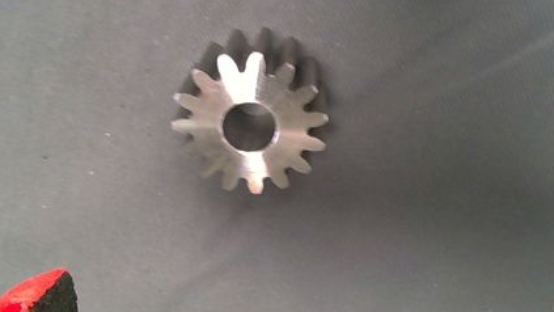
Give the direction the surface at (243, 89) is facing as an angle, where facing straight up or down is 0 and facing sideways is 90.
1°
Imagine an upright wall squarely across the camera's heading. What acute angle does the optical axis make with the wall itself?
28°
